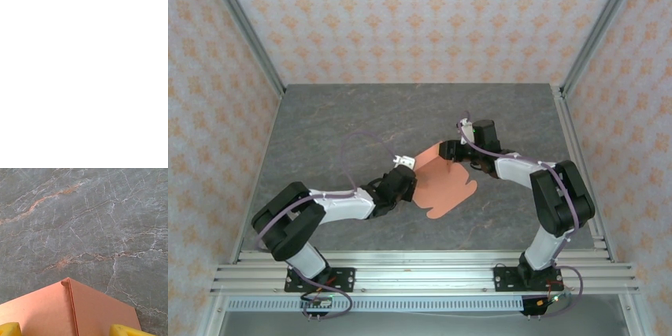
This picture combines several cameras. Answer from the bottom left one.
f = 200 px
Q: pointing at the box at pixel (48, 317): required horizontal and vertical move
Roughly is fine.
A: left by 1 cm / up by 1 cm
